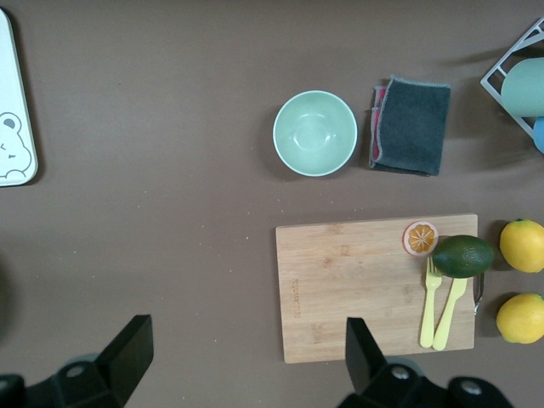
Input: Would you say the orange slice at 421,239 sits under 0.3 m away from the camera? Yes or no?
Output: no
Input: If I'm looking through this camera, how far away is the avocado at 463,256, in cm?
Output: Maybe 47.8 cm.
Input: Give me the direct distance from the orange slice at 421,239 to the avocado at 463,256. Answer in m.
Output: Approximately 0.069 m.
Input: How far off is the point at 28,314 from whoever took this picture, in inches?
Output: Approximately 21.8 in.
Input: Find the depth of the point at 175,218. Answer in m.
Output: I'd say 0.535 m.
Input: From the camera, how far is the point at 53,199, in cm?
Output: That's 52.7 cm.
